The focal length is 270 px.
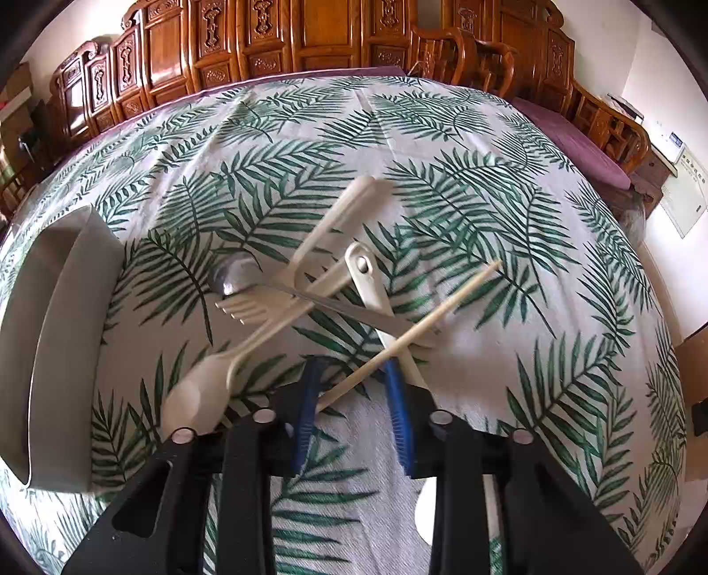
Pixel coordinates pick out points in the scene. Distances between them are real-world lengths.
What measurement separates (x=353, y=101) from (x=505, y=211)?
9.94 inches

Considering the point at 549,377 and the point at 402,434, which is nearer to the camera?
the point at 402,434

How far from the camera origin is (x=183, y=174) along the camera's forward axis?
21.7 cm

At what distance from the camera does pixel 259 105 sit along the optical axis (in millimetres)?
302

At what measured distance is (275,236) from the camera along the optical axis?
0.171 meters

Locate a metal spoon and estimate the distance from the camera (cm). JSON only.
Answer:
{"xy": [234, 279], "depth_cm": 14.8}

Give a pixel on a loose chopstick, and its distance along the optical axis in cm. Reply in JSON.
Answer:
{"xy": [412, 332], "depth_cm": 13.5}

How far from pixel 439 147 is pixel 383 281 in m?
0.180

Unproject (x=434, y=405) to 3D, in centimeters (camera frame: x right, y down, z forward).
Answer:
(2.9, 3.8, 8.8)

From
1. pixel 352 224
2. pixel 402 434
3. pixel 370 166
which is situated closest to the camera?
pixel 402 434

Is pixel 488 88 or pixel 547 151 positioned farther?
pixel 488 88

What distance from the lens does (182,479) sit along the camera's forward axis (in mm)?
48

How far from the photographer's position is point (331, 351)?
0.134 metres

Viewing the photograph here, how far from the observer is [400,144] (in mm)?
235

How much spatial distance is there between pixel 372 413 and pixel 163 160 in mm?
342

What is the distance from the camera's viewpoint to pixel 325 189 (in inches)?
7.68

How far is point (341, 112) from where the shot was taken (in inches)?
10.93

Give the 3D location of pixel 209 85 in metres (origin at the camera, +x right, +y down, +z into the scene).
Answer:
(-0.594, -0.890, 0.756)

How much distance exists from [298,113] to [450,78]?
46.8 centimetres
